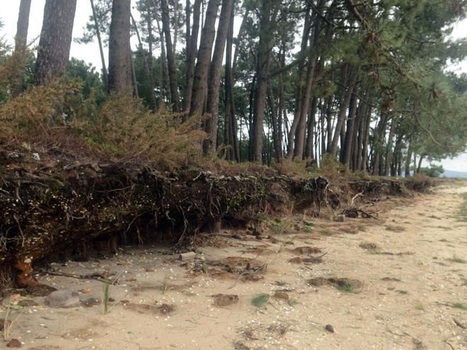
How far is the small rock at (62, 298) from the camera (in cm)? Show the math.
Edges: (44, 299), (80, 298)
Physical size ≈ 27.1 cm
Size in pixels = √((80 − 44)² + (299 − 298)²) = 36 px
Focal length ≈ 370 px
Depth = focal length × physical size ÷ size in pixels = 370 × 27.1 ÷ 36 = 278.5 cm
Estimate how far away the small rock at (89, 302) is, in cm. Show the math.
Edges: (80, 304), (101, 300)
Physical size ≈ 17.1 cm
Size in pixels = √((101 − 80)² + (304 − 300)²) = 21 px
Depth = focal length × physical size ÷ size in pixels = 370 × 17.1 ÷ 21 = 301.3 cm
